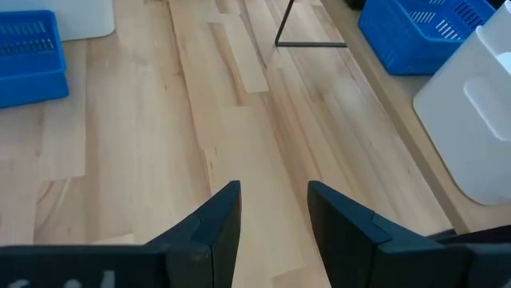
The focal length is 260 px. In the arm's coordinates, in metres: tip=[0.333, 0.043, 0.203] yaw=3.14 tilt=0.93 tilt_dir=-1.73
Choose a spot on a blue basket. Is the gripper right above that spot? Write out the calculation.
Blue basket: at (416, 30)
Spot straight below the gripper: (224, 264)
Error right in the image ≈ 0.147 m
Error up in the image ≈ 0.177 m
Image right, in the arm's axes = (cos(yaw), sin(yaw)) = (cos(3.14), sin(3.14)) = (-1.000, 0.002)
Image up, in the arm's axes = (-sin(yaw), cos(yaw)) = (-0.002, -1.000)
Move = error right · image right + error up · image up = 0.147 · (-1.000, 0.002) + 0.177 · (-0.002, -1.000) = (-0.147, -0.177) m
New position = tip + move = (0.333, 0.043) + (-0.147, -0.177) = (0.186, -0.134) m
Length of the move = √((-0.147)² + (-0.177)²) = 0.230 m
Lined up (within 0.02 m)? 0.230 ≥ 0.02, so no
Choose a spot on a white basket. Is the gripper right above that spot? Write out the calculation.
White basket: at (461, 102)
Spot straight below the gripper: (224, 264)
Error right in the image ≈ 0.163 m
Error up in the image ≈ 0.097 m
Image right, in the arm's axes = (cos(yaw), sin(yaw)) = (cos(3.14), sin(3.14)) = (-1.000, 0.002)
Image up, in the arm's axes = (-sin(yaw), cos(yaw)) = (-0.002, -1.000)
Move = error right · image right + error up · image up = 0.163 · (-1.000, 0.002) + 0.097 · (-0.002, -1.000) = (-0.163, -0.097) m
New position = tip + move = (0.333, 0.043) + (-0.163, -0.097) = (0.170, -0.054) m
Length of the move = √((-0.163)² + (-0.097)²) = 0.190 m
Lined up (within 0.02 m)? 0.190 ≥ 0.02, so no
